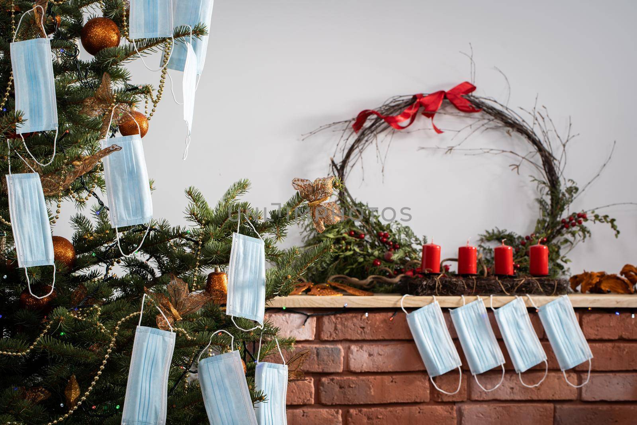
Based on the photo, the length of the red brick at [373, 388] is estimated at 0.26 metres.
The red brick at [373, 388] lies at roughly 1.68 metres from the camera.
